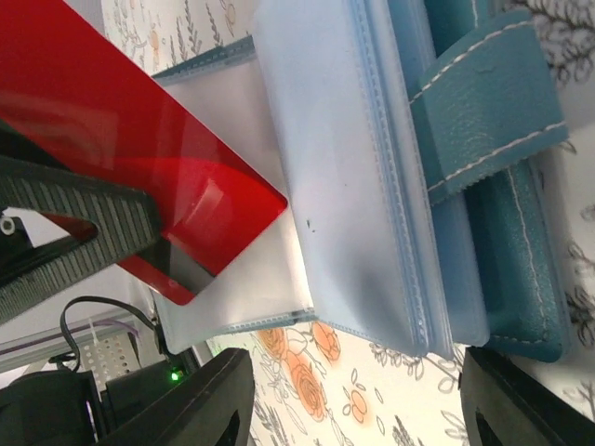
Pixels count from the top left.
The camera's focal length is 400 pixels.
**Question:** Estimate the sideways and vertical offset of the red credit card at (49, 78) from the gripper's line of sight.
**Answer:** 8.1 cm left; 6.2 cm up

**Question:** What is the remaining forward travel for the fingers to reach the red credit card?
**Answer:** around 3.3 cm

